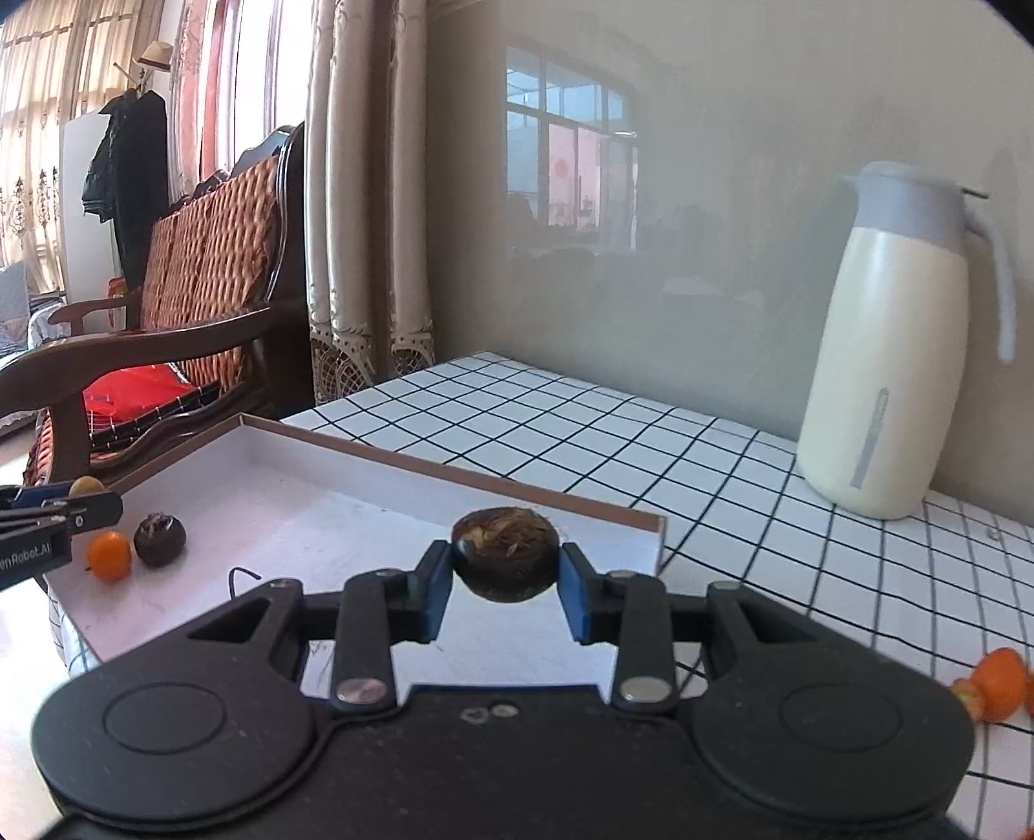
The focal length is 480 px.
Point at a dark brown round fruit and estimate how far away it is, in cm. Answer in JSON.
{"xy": [159, 537], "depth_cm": 24.6}
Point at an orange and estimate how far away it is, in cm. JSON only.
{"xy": [109, 555], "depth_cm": 22.2}
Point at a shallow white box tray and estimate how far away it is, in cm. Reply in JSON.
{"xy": [274, 500], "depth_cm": 32.2}
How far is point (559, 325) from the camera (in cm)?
58.8
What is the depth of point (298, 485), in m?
0.342
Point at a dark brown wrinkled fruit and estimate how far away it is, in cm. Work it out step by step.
Position in the image: (504, 549)
Opposite edges: (505, 507), (505, 602)
Size in the image = 602 - 507 = 95 px
Actual size: about 2.8 cm
Distance = focal length * actual size / size in the image = 480 * 2.8 / 95 = 14.1 cm
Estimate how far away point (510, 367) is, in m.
0.601
